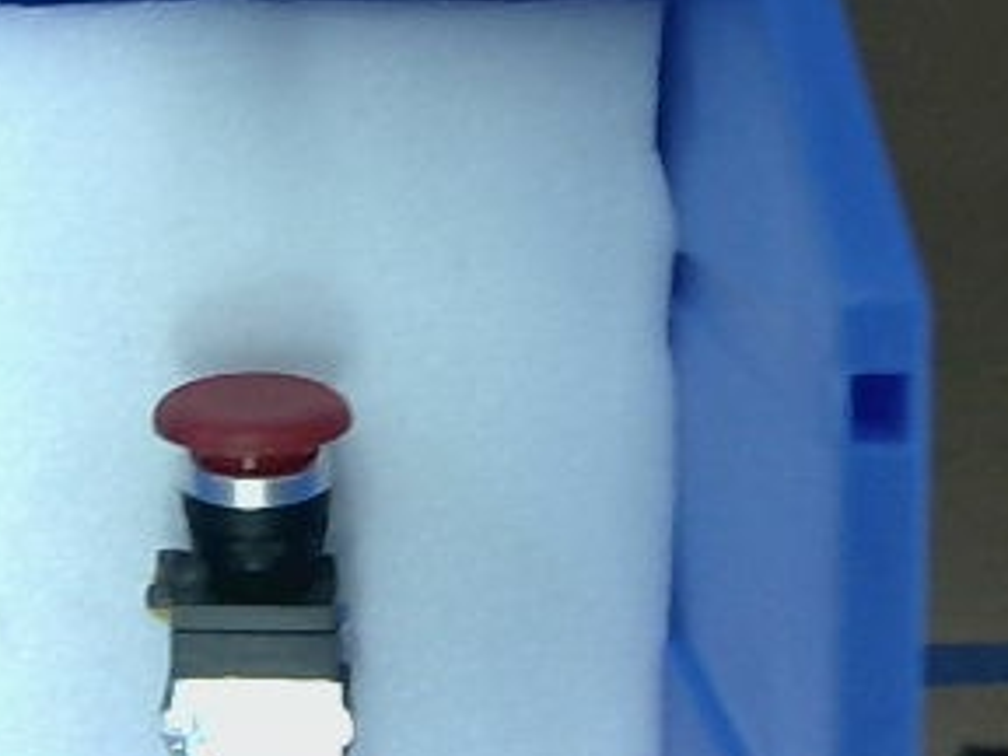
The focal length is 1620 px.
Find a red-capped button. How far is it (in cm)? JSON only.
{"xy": [246, 421], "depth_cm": 29.9}
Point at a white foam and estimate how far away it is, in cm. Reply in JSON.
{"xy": [393, 201], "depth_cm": 32.8}
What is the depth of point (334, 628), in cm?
30.8
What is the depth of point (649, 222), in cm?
32.6
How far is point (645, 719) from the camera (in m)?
0.339
